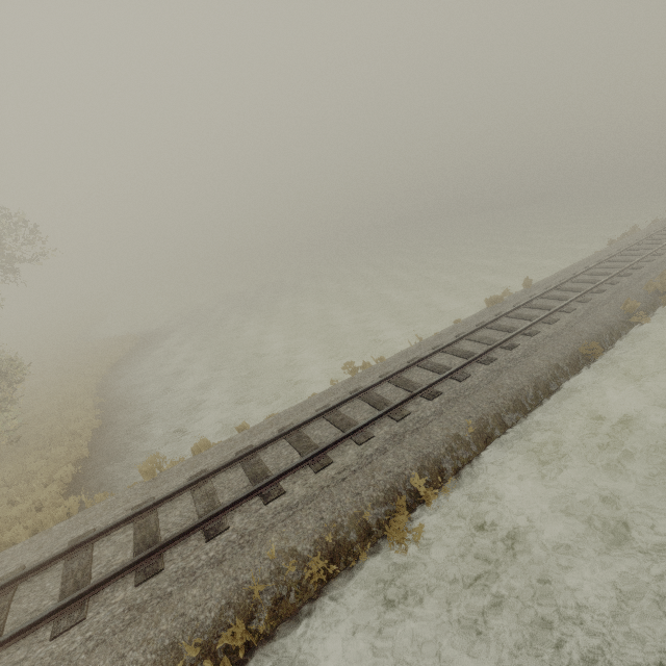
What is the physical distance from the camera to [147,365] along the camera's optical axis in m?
22.0

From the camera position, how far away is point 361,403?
11.1m

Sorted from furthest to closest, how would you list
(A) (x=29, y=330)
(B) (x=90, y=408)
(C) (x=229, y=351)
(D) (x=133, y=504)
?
(A) (x=29, y=330) → (C) (x=229, y=351) → (B) (x=90, y=408) → (D) (x=133, y=504)

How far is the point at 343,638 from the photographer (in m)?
5.95

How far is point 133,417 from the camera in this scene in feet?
50.3

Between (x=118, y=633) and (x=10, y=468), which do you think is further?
(x=10, y=468)

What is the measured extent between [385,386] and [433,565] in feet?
18.6

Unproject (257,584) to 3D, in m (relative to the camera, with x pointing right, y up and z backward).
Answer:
(-1.42, -4.73, -6.26)

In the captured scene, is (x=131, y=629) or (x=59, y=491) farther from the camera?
(x=59, y=491)

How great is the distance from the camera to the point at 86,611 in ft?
20.8

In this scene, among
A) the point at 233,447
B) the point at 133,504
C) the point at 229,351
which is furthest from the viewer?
the point at 229,351

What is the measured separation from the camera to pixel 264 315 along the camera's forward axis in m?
28.4

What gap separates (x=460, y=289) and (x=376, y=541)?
21077 mm

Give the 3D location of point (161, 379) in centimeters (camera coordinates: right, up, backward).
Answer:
(-991, -268, -1928)

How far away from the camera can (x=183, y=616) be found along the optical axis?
6062 millimetres

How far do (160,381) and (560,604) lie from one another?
62.9 feet

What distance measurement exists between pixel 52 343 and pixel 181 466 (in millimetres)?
31920

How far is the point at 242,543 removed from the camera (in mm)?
7164

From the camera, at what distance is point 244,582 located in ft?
21.1

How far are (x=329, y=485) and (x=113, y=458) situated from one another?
927 cm

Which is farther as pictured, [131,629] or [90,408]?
[90,408]

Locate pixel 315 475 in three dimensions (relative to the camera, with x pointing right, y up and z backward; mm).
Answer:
(-436, -3606, -8453)
